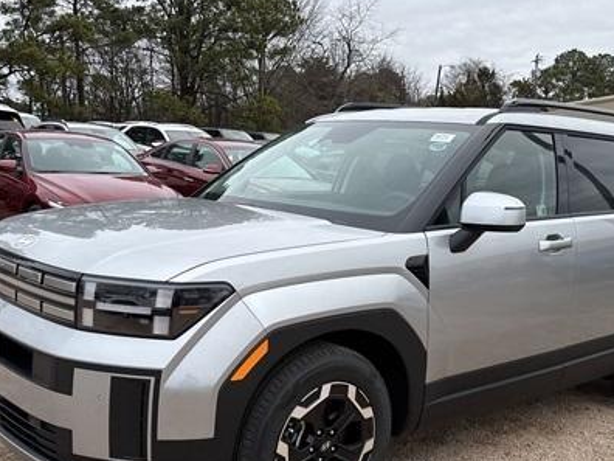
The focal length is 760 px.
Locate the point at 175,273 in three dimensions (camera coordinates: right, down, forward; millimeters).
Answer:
(-444, 149, 2576)

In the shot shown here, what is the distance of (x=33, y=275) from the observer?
279 cm

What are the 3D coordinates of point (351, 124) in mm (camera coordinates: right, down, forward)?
(243, -572, 4163)

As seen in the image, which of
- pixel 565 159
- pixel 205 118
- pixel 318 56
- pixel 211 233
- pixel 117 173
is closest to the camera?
pixel 211 233

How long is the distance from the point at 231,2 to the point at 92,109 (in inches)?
339

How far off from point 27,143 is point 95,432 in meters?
7.36

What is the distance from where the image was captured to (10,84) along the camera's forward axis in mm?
29463

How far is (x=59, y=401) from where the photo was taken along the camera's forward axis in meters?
2.55

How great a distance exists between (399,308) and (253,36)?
28.3 m

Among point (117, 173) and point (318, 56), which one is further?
point (318, 56)

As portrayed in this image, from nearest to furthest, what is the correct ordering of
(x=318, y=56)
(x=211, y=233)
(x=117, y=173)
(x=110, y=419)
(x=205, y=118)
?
(x=110, y=419), (x=211, y=233), (x=117, y=173), (x=205, y=118), (x=318, y=56)

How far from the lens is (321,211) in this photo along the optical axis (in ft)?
11.4

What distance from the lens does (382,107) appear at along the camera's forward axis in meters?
4.47

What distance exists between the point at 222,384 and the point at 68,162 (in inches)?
283

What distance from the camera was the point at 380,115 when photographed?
415cm

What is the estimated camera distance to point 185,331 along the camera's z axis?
2.54 metres

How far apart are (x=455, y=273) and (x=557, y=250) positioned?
2.53 ft

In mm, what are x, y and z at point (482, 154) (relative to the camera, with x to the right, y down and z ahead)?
(819, -351, 3518)

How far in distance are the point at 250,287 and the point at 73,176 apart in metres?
6.57

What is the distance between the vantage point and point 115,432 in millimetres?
2516

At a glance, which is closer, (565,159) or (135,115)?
(565,159)

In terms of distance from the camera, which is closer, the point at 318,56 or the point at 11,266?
the point at 11,266

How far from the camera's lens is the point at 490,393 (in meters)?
3.53
